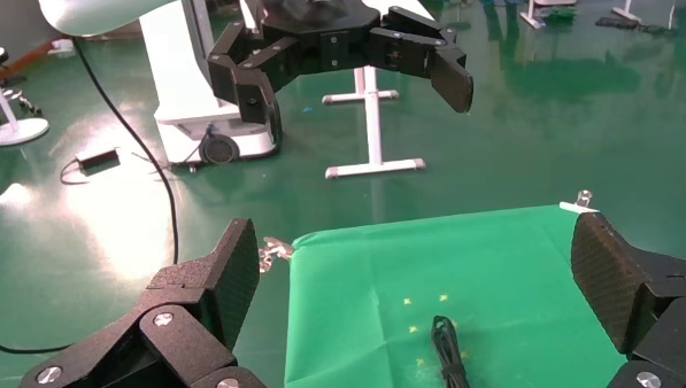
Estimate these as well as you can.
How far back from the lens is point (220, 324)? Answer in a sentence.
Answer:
From where the picture was taken, point (220, 324) is about 4.6 in away.
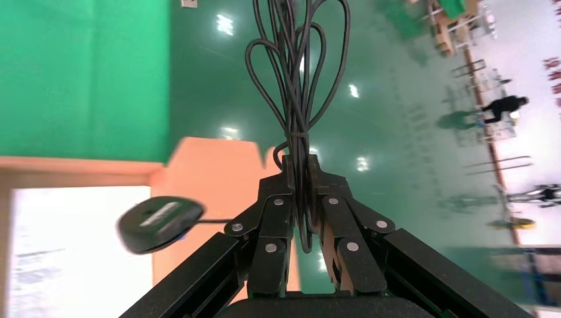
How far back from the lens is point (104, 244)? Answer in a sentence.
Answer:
From where the picture was taken, point (104, 244) is about 14.8 in away.
